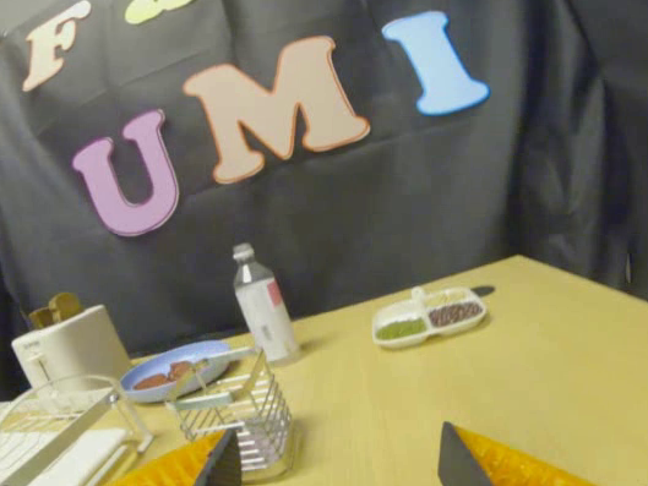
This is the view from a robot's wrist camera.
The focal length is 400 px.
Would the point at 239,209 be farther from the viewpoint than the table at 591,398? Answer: yes
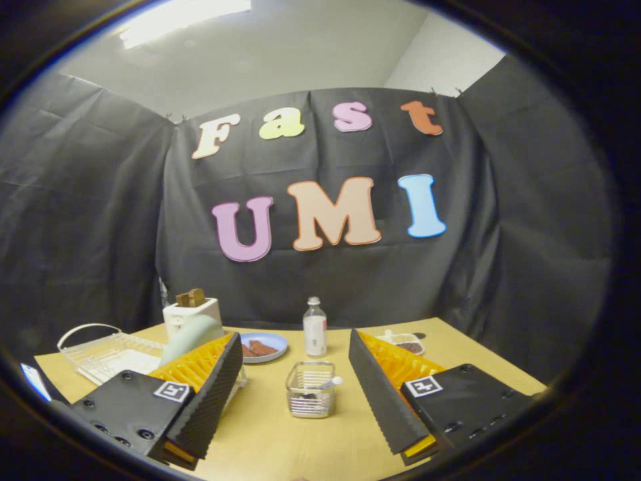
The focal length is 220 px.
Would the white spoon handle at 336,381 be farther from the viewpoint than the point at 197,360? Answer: yes
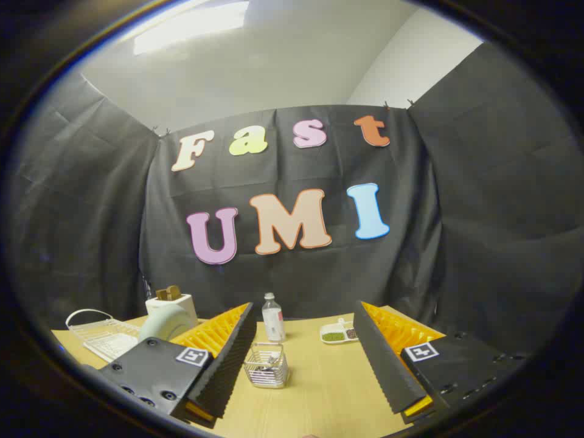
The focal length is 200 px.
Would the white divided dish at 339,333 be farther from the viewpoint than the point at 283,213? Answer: no
